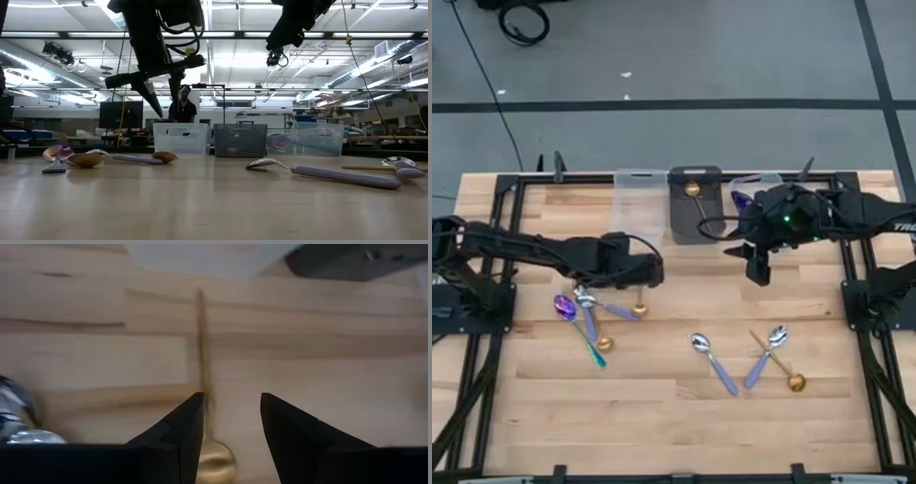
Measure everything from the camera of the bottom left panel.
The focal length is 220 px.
Of point 380,352 and point 172,340, the shallower in depth is point 172,340.
Seen from the camera, the loose spoon located at 216,462 lies at a depth of 0.19 m.
The depth of point 132,397 is 0.18 m.
Out of point 310,367 and point 90,370, the one further from the camera is point 310,367.
Point 165,410 lies at roughly 0.19 m from the camera.
